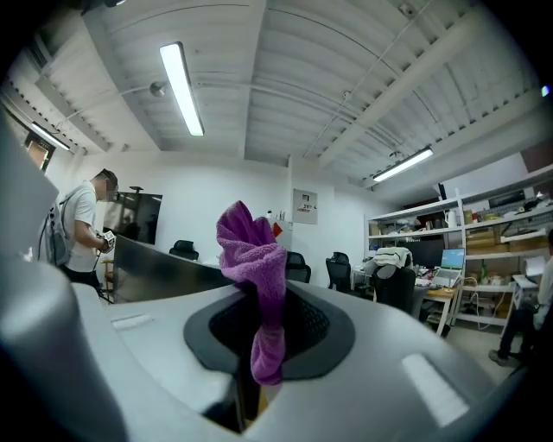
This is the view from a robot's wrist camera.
does the spot at pixel (x=397, y=208) sit closer to the lens than the spot at pixel (x=170, y=128) does
no

I want to know how far the spot at pixel (x=259, y=211) is from the camera. [m] Leave out the unit.
2.07

How far does the spot at pixel (x=302, y=129) sit from the spot at pixel (x=233, y=240), in m? Leave out the unit.
2.07

the spot at pixel (x=233, y=240) or the spot at pixel (x=349, y=158) nearer to camera
spot at pixel (x=233, y=240)

Has the spot at pixel (x=206, y=144) got more than 3.2 m of space between it and the camera?
no

In this picture, how far from the camera is the spot at pixel (x=302, y=129), in m? Leave out the unit.
1.66

How much distance lies between the spot at pixel (x=170, y=128) and the spot at pixel (x=206, y=144), point to point, in m? Leave out the unit.
0.69

